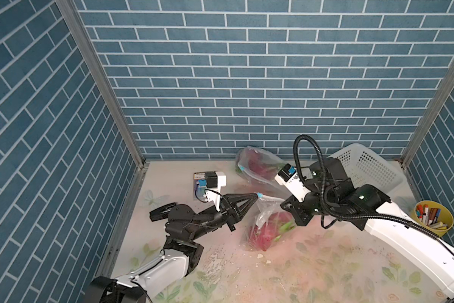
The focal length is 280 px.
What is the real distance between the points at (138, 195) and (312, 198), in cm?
78.2
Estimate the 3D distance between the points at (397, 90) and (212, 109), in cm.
68.7
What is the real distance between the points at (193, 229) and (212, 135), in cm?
60.8
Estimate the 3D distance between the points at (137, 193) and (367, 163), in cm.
95.3
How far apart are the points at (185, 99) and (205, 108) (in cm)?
7.7
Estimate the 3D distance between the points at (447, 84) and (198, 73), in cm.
86.5
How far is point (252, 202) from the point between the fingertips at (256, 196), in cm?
2.0
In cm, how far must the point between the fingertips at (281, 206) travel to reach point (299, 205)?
10.4
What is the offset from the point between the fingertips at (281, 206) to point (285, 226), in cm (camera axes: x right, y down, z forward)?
1.8, 6.9, 8.8
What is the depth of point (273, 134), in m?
1.16
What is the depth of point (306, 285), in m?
0.89
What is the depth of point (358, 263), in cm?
93.5
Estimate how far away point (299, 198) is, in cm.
67.3
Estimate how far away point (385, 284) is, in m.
0.89
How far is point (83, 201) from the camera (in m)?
0.88
